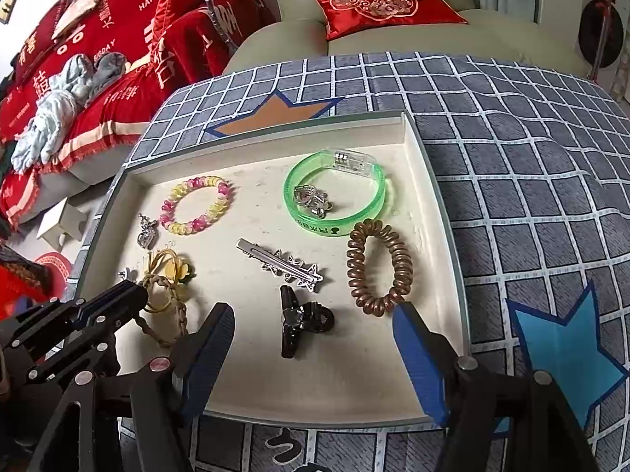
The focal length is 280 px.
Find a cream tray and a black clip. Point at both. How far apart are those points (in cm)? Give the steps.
Cream tray: pixel (346, 377), depth ≈ 14.5 cm
Black clip: pixel (310, 316), depth ≈ 15.0 cm
Difference in the image plane ≈ 4.1 cm
Depth difference = 15.0 − 14.5 = 0.5 cm
Straight-line distance = √(difference in the image plane² + depth difference²) = √(4.1² + 0.5²) = 4.1 cm
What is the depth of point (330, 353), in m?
0.15
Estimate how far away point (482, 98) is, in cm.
24.1
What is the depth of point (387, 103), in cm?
26.3
